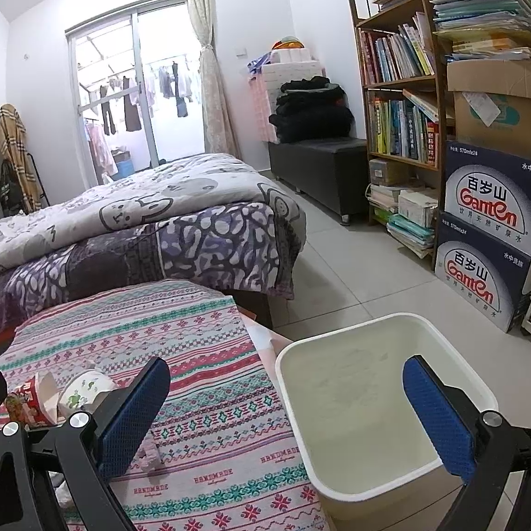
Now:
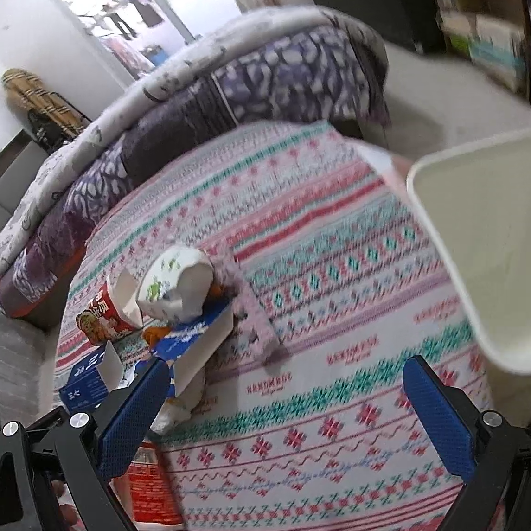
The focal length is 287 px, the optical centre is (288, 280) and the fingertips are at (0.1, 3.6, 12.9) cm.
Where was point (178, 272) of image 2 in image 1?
[95, 394]
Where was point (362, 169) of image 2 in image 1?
[245, 346]
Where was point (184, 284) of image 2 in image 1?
[97, 404]
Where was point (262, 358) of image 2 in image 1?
[147, 470]
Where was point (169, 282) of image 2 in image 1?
[87, 399]
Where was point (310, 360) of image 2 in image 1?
[182, 478]
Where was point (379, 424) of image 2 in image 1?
[228, 527]
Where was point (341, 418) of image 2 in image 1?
[201, 520]
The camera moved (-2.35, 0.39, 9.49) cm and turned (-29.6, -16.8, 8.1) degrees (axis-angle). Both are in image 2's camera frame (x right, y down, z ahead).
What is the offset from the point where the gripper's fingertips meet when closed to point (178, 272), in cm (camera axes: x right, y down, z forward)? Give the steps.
Same point in image 1: (95, 394)
Lens distortion: too large to triangulate
Estimated depth ≈ 24.3 cm
Right of the camera ≈ -9.8 cm
Down from the camera ≈ -0.7 cm
From the fingertips = (right, down, depth) − fingertips = (-9.8, -0.7, 24.3) − (0.1, 3.6, 12.9) = (-9.9, -4.3, 11.4) cm
Between the fingers? no
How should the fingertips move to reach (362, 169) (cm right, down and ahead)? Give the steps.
Same point in image 1: (245, 346)
Lens distortion: too large to triangulate
Estimated depth ≈ 28.1 cm
Right of the camera ≈ 7.8 cm
Down from the camera ≈ -11.8 cm
From the fingertips = (right, down, depth) − fingertips = (7.8, -11.8, 28.1) − (0.1, 3.6, 12.9) = (7.7, -15.4, 15.2) cm
Between the fingers? no
